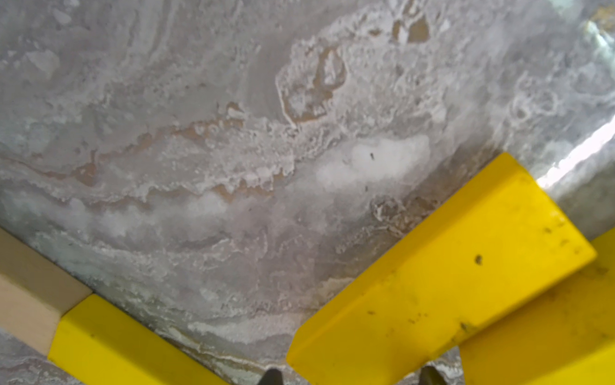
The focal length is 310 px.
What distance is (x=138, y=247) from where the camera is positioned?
4.96 inches

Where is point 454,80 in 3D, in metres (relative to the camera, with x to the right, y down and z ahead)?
(0.037, -0.026, 0.074)

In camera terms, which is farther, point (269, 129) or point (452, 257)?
point (269, 129)

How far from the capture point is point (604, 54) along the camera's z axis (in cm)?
6.3

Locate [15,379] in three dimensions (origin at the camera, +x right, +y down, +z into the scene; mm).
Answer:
(-154, 95, 188)

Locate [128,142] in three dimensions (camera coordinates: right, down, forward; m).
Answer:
(-0.056, -0.015, 0.110)

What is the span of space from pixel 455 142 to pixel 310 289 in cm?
6.6

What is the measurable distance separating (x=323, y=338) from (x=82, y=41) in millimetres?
109

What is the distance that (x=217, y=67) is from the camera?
9.2cm

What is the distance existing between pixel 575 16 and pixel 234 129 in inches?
3.53

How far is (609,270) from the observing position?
2.54 inches

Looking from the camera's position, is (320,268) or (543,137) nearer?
(543,137)

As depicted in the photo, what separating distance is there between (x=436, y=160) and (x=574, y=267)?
4.1 cm

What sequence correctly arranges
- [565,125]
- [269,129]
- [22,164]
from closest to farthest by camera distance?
[565,125]
[269,129]
[22,164]

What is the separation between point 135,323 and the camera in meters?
0.14

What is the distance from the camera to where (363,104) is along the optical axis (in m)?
0.08

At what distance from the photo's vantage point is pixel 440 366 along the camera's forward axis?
10.5 cm

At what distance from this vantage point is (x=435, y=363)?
0.344 ft

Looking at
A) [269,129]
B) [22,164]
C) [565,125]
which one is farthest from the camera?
[22,164]

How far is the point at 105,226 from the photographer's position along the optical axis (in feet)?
0.42

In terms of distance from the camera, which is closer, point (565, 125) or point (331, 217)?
point (565, 125)
